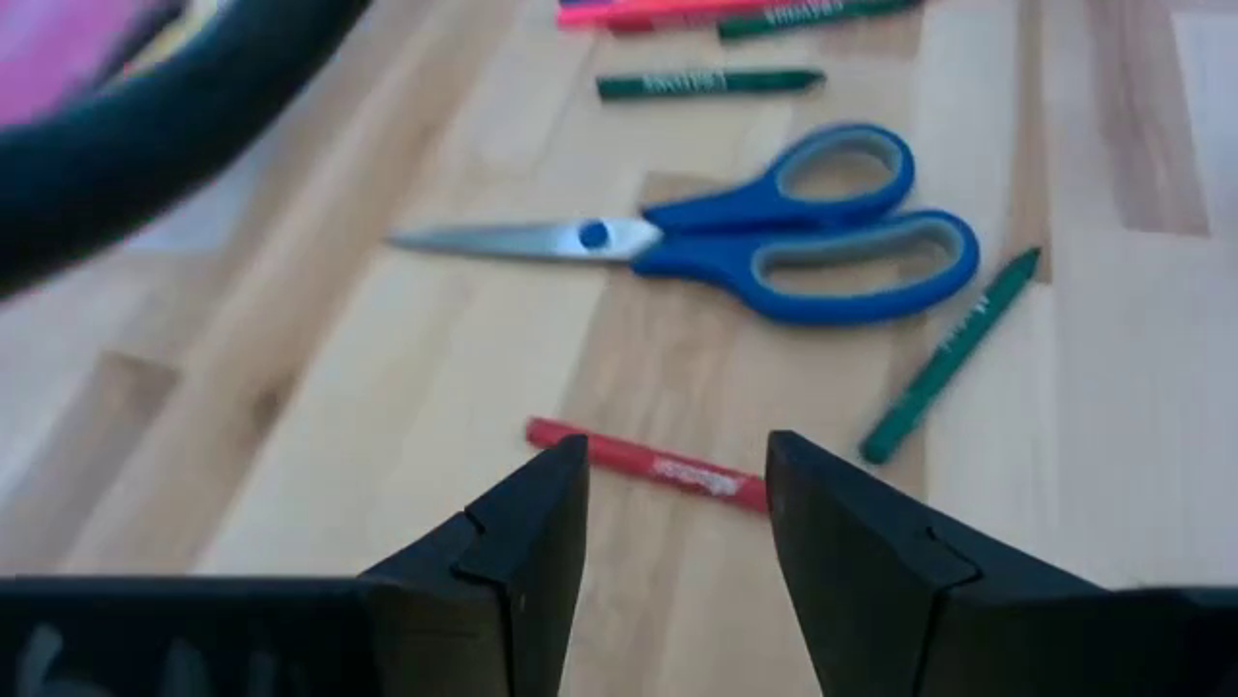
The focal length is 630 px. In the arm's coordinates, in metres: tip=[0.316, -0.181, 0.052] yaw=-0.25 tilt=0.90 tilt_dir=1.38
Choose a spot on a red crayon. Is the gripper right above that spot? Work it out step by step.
Red crayon: at (648, 467)
Going straight down, the gripper lands at: (680, 552)
Offset right in the image: about -0.007 m
Offset up in the image: about 0.022 m
Image right, in the arm's axes = (cos(yaw), sin(yaw)) = (cos(-0.25), sin(-0.25)) = (0.969, -0.247)
Image up, in the arm's axes = (-sin(yaw), cos(yaw)) = (0.247, 0.969)
Move = offset right * image right + offset up * image up = -0.007 * (0.969, -0.247) + 0.022 * (0.247, 0.969) = (-0.001, 0.023) m
Goal = tip + move = (0.316, -0.181) + (-0.001, 0.023) = (0.315, -0.158) m
Length of the move = sqrt((-0.001)^2 + 0.023^2) = 0.023 m
Lined up (within 0.02 m)? 0.023 >= 0.02, so no
